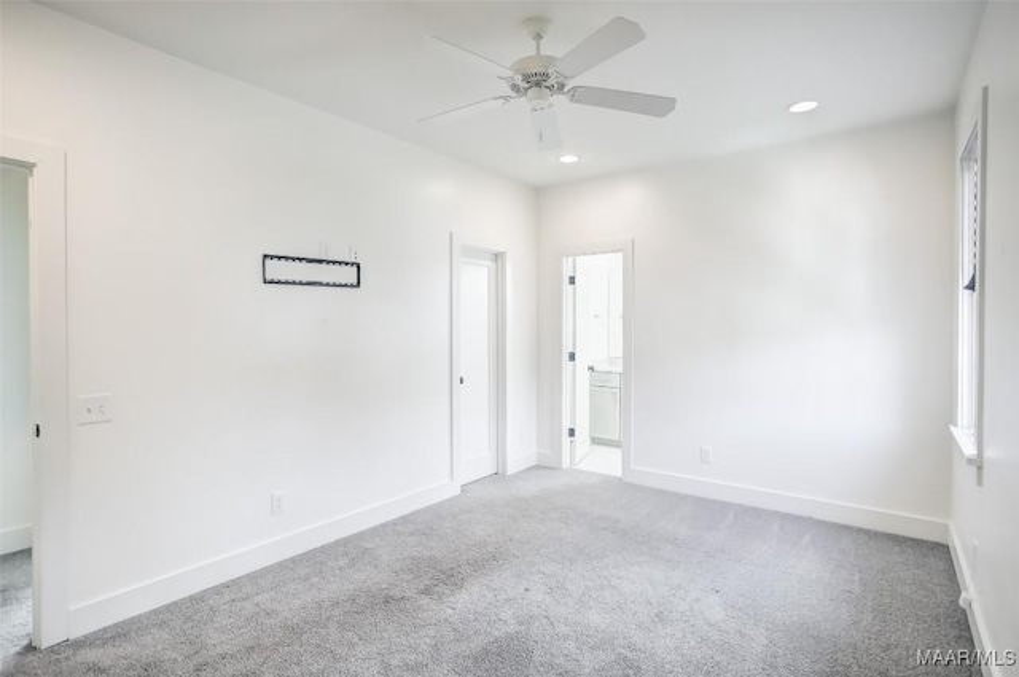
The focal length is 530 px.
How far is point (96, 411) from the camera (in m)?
2.367
